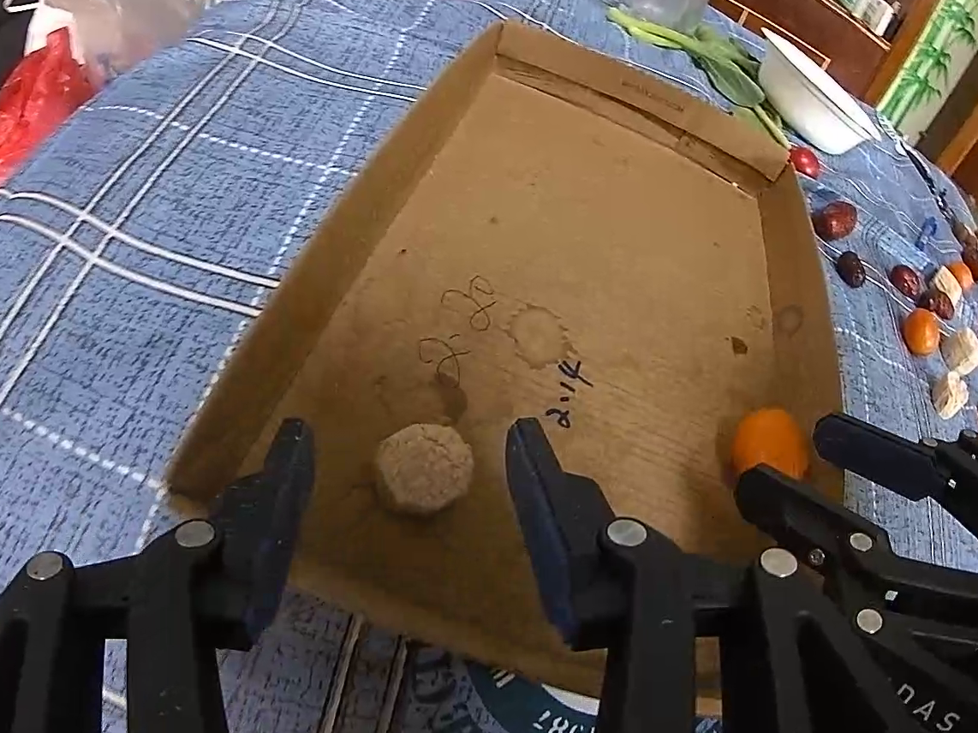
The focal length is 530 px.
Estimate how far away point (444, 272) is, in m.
0.207
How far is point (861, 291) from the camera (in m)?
0.259
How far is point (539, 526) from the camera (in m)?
0.086
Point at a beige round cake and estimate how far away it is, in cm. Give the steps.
Location: (425, 464)
Endpoints: (376, 470), (473, 470)
Size in pixels = 473 - 376 = 97 px
Physical size: about 2.8 cm
Depth = focal length * physical size / size in pixels = 530 * 2.8 / 97 = 15.3 cm
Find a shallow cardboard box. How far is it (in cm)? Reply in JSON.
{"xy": [558, 209], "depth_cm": 24.0}
